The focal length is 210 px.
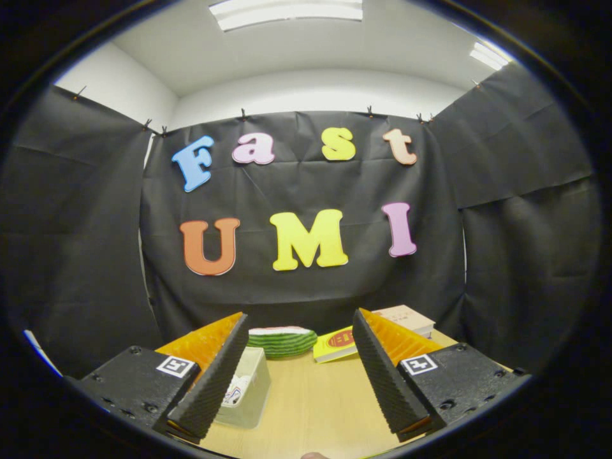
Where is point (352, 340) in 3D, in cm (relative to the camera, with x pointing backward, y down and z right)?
(-61.3, 44.7, 16.9)

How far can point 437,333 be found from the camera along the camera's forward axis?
628mm

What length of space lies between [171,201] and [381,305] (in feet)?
4.00

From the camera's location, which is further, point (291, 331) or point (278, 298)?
point (278, 298)

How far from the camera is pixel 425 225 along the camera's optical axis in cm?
95.6

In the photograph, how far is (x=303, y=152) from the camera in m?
0.99

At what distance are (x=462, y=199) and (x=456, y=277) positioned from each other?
0.49 m

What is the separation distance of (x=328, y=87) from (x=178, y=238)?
4.970 ft

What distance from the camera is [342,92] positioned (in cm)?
113.5

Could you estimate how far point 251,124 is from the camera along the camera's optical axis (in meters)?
1.00

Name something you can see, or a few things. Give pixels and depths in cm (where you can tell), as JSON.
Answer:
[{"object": "wooden table", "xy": [319, 408]}, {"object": "pale storage box", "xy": [250, 390]}, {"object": "tan box", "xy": [412, 319], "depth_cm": 62.9}, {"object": "yellow book", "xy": [334, 347], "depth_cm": 60.5}]

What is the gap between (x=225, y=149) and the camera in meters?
0.96

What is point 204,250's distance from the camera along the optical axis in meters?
0.87

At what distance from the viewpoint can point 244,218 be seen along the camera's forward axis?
0.91 metres

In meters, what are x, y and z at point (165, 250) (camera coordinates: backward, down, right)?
(-0.827, 0.114, -0.684)

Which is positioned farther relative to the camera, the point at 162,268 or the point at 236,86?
the point at 236,86

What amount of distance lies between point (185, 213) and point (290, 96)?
110.2 centimetres

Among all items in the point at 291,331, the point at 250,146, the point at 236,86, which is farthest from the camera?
the point at 236,86
